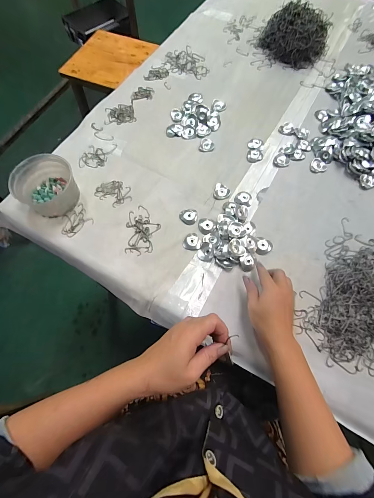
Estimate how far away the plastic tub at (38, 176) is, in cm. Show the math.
Edge pixels: (8, 186), (77, 186)
Actual span ≈ 14.1 cm
Apparent span = 77 - 8 = 69 px
Focal length ≈ 250 px
Depth = focal length * actual span / apparent span = 250 * 14.1 / 69 = 51.1 cm
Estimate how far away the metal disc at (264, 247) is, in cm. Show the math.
Edge pixels: (263, 238), (263, 255)
Actual span ≈ 3.4 cm
Apparent span = 255 - 238 = 17 px
Depth = focal length * actual span / apparent span = 250 * 3.4 / 17 = 50.0 cm
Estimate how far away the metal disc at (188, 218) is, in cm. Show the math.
Edge pixels: (178, 216), (197, 216)
Actual span ≈ 3.8 cm
Apparent span = 197 - 178 = 19 px
Depth = focal length * actual span / apparent span = 250 * 3.8 / 19 = 50.0 cm
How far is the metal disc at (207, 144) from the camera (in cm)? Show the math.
Edge pixels: (198, 146), (214, 146)
Actual span ≈ 3.7 cm
Apparent span = 214 - 198 = 16 px
Depth = focal length * actual span / apparent span = 250 * 3.7 / 16 = 57.8 cm
